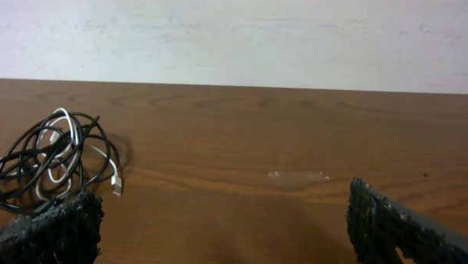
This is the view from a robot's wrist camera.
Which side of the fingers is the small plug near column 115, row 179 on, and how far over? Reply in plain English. The left/right displacement of the small plug near column 115, row 179 relative to the tool tip is 13.6 centimetres to the left.
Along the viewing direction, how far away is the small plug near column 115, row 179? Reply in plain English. The camera sees the small plug near column 115, row 179 at a depth of 33.1 centimetres.
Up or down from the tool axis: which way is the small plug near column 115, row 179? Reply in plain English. To aim directly at the small plug near column 115, row 179, the end effector must shift, in its own frame, down.
